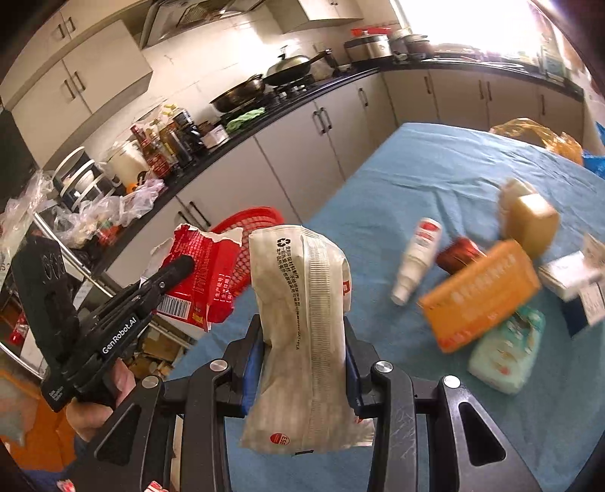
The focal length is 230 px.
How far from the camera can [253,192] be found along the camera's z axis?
0.936m

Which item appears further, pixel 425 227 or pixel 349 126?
pixel 349 126

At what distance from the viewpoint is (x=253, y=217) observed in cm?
42.9

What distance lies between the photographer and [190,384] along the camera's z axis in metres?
0.064

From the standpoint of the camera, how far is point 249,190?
36.01 inches

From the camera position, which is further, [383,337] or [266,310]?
[383,337]

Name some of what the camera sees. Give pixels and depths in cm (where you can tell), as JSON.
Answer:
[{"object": "orange box", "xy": [480, 291], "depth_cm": 13.5}, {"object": "pale green pack", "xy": [507, 352]}, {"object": "red packet", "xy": [204, 273], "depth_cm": 18.6}, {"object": "desk", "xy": [435, 170], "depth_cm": 30.0}, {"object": "white bottle", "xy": [416, 261], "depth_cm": 19.6}]

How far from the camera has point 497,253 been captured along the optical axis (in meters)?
0.134

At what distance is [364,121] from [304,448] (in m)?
1.519

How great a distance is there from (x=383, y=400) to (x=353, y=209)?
0.282 meters

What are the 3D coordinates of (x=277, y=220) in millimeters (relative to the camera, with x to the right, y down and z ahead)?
(-33, -64, 363)

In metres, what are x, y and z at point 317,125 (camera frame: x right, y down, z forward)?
(0.092, -0.672, 1.002)

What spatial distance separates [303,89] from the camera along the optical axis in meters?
1.030

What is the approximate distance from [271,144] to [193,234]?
0.846m

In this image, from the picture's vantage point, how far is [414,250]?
20.1 cm

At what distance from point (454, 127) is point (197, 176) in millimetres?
813

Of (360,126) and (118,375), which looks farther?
(360,126)

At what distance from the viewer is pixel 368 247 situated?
0.855ft
